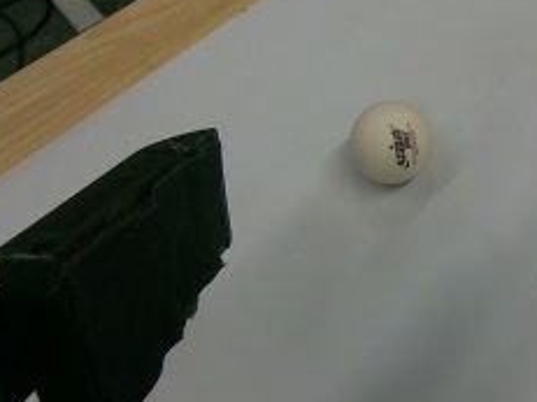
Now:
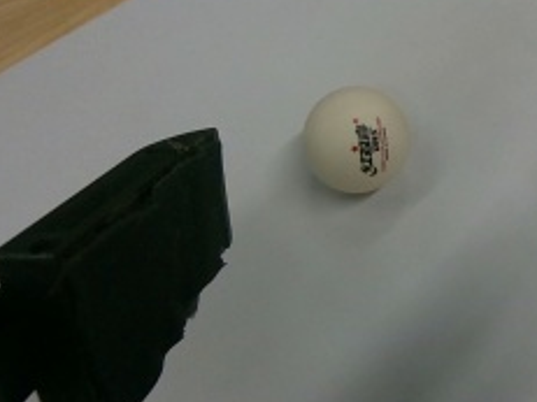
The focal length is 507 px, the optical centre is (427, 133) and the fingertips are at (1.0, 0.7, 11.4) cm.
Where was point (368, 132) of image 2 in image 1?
[401, 134]
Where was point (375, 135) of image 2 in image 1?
[406, 136]
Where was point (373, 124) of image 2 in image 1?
[404, 128]
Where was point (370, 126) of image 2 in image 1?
[402, 129]
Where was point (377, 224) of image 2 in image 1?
[408, 211]
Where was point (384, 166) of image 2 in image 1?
[415, 160]
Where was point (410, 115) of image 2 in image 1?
[433, 120]
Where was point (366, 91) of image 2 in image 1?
[398, 103]
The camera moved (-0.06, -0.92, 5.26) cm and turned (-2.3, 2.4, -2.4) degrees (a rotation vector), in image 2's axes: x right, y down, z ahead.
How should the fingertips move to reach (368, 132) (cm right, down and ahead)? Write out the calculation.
Same point in image 1: (401, 134)
Lens distortion: small
Corrected for the turn = (401, 134) rotated by (2.3, -2.4, 2.4) degrees = (380, 112)
Parallax in y = 112 - 132 = -20 px
Pixels from centre = 112 - 133 = -21 px
Depth = (focal length * move down - pixels from centre * move ahead) / parallax = (507 * (-0.92) - (-21) * 5.26) / (-20) = (-466.44 - (-110.46)) / (-20) = -355.98 / (-20) = 17.8 cm
Right of the camera = (x - centre x) * depth / focal length = (368 - 427) * 17.8 / 507 = -2.1 cm
Down from the camera = (y - centre y) * depth / focal length = (132 - 133) * 17.8 / 507 = 0.0 cm
Offset = (right, down, depth) - fingertips = (-2.1, 0.0, 17.8) - (1.0, 0.7, 11.4) = (-3.1, -0.7, 6.4) cm
If I closed now, would that point be between the fingertips? no
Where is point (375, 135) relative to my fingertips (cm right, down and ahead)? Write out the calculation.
Same point in image 1: (406, 136)
Lens distortion: small
Corrected for the turn = (406, 136) rotated by (2.3, -2.4, 2.4) degrees = (385, 114)
Parallax in y = 114 - 135 = -21 px
Pixels from centre = 114 - 133 = -19 px
Depth = (focal length * move down - pixels from centre * move ahead) / parallax = (507 * (-0.92) - (-19) * 5.26) / (-21) = (-466.44 - (-99.94)) / (-21) = -366.5 / (-21) = 17.5 cm
Right of the camera = (x - centre x) * depth / focal length = (375 - 427) * 17.5 / 507 = -1.8 cm
Down from the camera = (y - centre y) * depth / focal length = (135 - 133) * 17.5 / 507 = 0.1 cm
Offset = (right, down, depth) - fingertips = (-1.8, 0.1, 17.5) - (1.0, 0.7, 11.4) = (-2.8, -0.6, 6.1) cm
If I closed now, would that point be between the fingertips? no
